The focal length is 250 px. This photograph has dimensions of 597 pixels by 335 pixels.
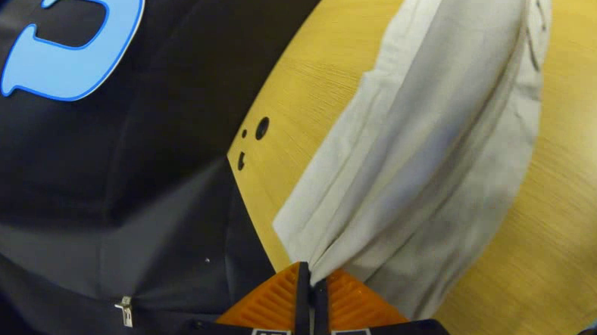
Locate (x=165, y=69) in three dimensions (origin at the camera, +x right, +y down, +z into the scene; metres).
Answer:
(-0.268, -0.215, 0.393)

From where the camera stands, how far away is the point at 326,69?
40.2 centimetres

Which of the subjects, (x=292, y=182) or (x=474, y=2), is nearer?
(x=474, y=2)

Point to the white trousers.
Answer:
[434,131]

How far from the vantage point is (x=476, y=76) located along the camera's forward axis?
113mm

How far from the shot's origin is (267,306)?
0.275ft

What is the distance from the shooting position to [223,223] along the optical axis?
611 millimetres

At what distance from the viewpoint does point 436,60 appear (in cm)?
13.1

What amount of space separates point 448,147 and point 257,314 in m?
0.135

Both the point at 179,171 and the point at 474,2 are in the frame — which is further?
the point at 179,171

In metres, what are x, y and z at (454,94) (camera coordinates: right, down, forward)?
(0.096, -0.050, 0.120)

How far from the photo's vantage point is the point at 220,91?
0.517 meters

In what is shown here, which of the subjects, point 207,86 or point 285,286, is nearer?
point 285,286

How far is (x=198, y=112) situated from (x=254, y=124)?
0.140 meters

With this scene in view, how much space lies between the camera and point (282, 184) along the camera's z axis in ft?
1.309

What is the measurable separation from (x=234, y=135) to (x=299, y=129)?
292 millimetres

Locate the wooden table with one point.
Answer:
(586,147)

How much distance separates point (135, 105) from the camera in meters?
0.394

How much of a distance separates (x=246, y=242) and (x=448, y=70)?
24.60 inches
